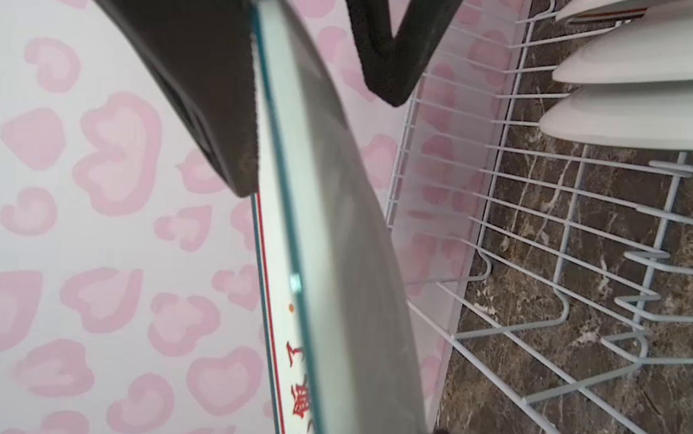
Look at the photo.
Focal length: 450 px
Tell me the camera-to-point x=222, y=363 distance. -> 48.9 centimeters
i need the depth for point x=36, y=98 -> 40.6 centimeters
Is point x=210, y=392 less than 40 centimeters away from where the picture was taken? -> nope
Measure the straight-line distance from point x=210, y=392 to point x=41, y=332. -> 15.6 centimeters
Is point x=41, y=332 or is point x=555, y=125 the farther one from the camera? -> point x=41, y=332
